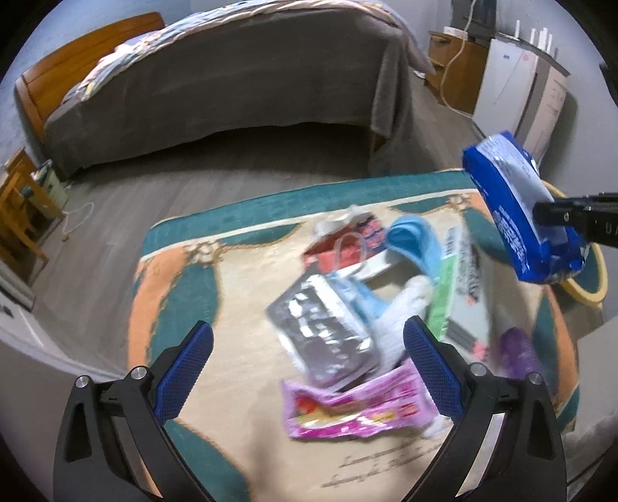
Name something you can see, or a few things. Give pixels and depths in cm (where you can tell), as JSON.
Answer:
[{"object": "white wad", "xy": [406, 313]}, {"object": "red-and-white pack", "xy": [344, 247], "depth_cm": 22.2}, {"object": "green-edged box", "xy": [456, 286], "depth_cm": 16.4}, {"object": "bin", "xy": [587, 297]}, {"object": "silver pouch", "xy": [325, 340], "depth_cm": 17.2}, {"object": "pink wrapper", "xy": [359, 409], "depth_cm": 14.8}]

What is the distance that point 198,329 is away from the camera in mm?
94

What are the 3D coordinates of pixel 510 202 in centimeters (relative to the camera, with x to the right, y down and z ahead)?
(15.5, -4.1, 13.1)

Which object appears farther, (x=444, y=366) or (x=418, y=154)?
(x=418, y=154)

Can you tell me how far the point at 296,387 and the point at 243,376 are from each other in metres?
0.056

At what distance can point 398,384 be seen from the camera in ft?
0.483

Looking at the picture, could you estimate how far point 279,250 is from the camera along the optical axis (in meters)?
0.243

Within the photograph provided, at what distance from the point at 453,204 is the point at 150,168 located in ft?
3.359

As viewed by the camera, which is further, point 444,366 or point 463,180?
point 463,180

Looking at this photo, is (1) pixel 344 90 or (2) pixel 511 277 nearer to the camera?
(2) pixel 511 277

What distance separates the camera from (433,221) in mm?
256

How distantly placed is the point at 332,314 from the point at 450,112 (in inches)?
57.97

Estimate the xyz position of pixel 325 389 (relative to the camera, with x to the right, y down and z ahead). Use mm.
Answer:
(12, 107, 168)

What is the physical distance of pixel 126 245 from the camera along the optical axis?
22.28 inches

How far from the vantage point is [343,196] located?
10.78 inches

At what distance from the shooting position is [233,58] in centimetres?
45.3

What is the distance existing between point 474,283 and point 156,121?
95.9 cm

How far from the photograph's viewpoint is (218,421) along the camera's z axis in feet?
0.508
